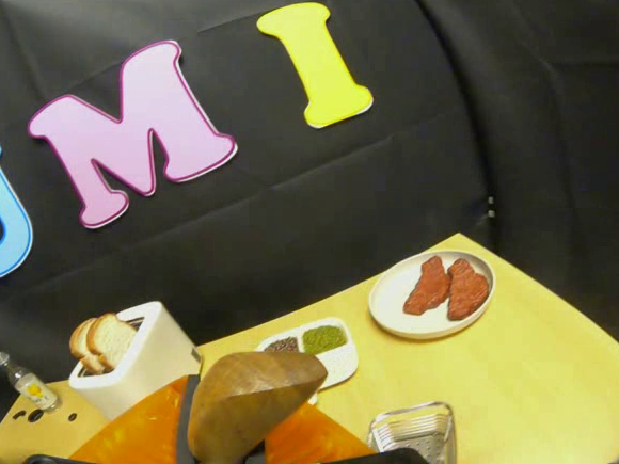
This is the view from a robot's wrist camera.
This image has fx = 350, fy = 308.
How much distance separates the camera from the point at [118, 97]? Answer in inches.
21.1 in
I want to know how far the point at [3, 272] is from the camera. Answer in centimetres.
52.8 cm
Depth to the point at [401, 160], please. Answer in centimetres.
75.4 cm
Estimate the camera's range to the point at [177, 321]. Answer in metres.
0.690 m
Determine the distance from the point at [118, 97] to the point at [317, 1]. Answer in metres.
0.503 m
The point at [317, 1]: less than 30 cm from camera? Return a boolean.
False
